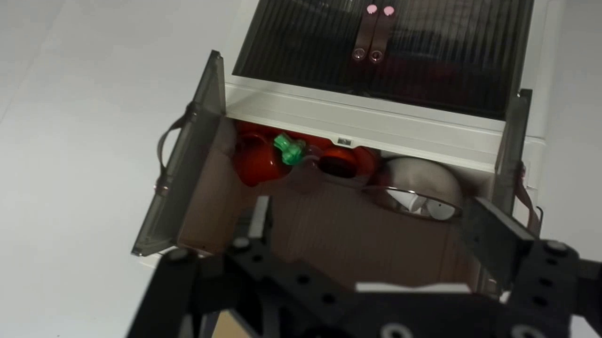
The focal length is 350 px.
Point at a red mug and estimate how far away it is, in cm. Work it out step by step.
Pixel: (260, 167)
Edge pixels: (245, 132), (268, 179)
Size in the image = sqrt((268 - 245)**2 + (179 - 132)**2) = 52 px
Actual size ~ 9.7 cm
Distance = focal length * actual size / size in the image = 350 * 9.7 / 52 = 65.3 cm
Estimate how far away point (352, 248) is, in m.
0.686
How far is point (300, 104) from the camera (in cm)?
48.6
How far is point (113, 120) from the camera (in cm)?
90.0
